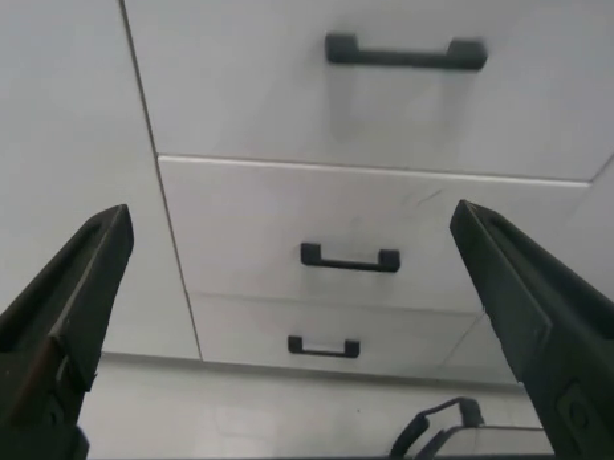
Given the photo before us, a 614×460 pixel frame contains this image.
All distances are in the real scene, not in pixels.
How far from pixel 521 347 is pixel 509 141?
1.027 feet

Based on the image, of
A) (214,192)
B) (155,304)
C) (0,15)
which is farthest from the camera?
(155,304)

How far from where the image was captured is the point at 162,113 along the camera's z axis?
0.345 meters

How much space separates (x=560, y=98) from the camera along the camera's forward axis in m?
0.344

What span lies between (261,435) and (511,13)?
0.704 metres

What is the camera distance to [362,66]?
31.7 centimetres

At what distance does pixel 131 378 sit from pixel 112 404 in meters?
0.056

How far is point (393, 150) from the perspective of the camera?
37.8cm

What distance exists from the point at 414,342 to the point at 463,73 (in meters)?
0.436

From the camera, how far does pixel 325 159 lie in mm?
386

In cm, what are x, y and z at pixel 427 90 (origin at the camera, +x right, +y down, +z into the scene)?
(8.8, -10.4, 33.5)

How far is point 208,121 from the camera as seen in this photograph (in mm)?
353

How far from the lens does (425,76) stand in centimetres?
32.5

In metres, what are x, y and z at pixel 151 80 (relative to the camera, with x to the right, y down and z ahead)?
(-0.119, -0.115, 0.321)

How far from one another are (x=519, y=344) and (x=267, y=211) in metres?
0.349

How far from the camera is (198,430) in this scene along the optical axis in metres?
0.743

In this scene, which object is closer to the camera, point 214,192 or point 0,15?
point 0,15

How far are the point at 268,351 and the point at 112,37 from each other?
528mm

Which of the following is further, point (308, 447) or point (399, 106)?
point (308, 447)

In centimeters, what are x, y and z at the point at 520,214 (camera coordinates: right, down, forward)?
(20.4, -1.5, 44.1)

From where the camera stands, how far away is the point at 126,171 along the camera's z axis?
1.291 ft

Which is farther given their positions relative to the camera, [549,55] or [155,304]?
[155,304]

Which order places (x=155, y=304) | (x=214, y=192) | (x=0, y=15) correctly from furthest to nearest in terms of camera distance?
(x=155, y=304) → (x=214, y=192) → (x=0, y=15)
